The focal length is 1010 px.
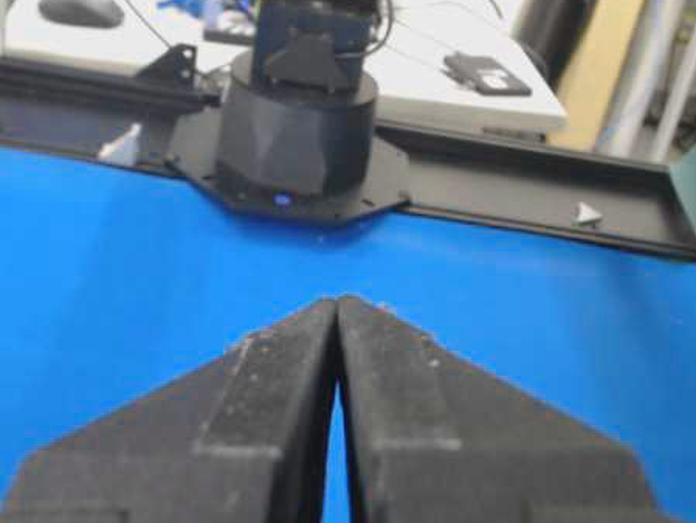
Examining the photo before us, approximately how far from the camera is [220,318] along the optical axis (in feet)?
2.174

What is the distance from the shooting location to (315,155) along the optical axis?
0.787 meters

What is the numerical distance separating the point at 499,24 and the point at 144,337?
40.24 inches

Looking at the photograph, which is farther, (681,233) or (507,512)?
(681,233)

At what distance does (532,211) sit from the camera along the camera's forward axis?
34.88 inches

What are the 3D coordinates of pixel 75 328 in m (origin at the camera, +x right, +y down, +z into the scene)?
(-0.170, 0.042, 0.626)

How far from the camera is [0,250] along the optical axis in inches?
26.84

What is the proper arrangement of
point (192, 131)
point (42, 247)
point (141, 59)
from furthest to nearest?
1. point (141, 59)
2. point (192, 131)
3. point (42, 247)

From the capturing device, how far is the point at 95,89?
94.1 cm

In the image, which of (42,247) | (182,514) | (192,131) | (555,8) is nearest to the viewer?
(182,514)

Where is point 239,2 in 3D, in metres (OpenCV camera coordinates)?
(-0.142, -0.339, 1.330)

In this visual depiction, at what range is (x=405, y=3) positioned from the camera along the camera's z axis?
59.17 inches

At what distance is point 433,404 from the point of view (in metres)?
0.103

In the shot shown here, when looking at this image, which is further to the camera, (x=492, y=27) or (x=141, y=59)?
(x=492, y=27)

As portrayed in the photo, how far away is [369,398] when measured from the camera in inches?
4.10

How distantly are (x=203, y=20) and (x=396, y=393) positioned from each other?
122.5cm

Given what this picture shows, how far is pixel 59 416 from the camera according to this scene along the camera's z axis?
0.557 metres

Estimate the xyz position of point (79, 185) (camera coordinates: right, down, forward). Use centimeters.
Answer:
(-20.6, -5.8, 77.6)

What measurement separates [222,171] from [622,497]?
0.737 metres

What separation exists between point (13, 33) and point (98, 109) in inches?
11.86

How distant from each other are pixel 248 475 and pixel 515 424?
28mm

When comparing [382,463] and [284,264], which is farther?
[284,264]

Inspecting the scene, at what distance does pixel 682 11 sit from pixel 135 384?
2.548 m
